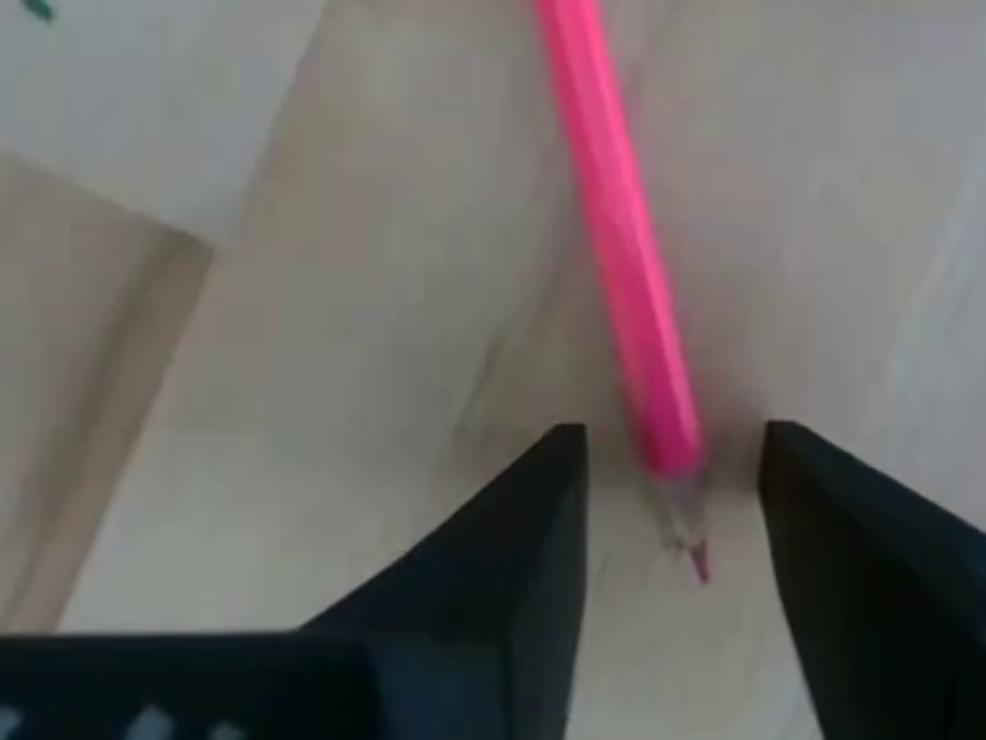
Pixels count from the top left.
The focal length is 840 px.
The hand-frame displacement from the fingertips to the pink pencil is 0.8 centimeters left, 1.9 centimeters up and 0.1 centimeters back.
